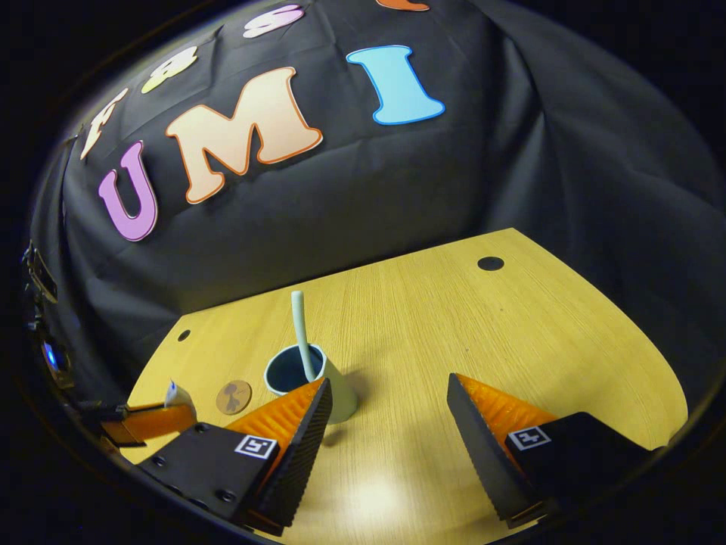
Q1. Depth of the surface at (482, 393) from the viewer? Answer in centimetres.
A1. 10.5 cm.

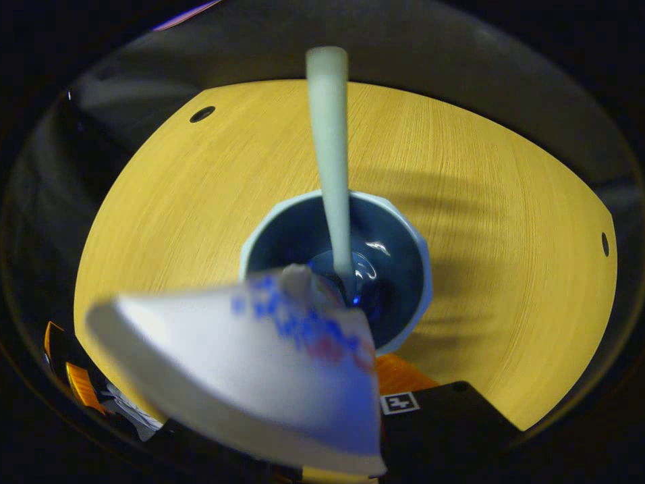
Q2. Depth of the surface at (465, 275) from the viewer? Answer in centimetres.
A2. 19.7 cm.

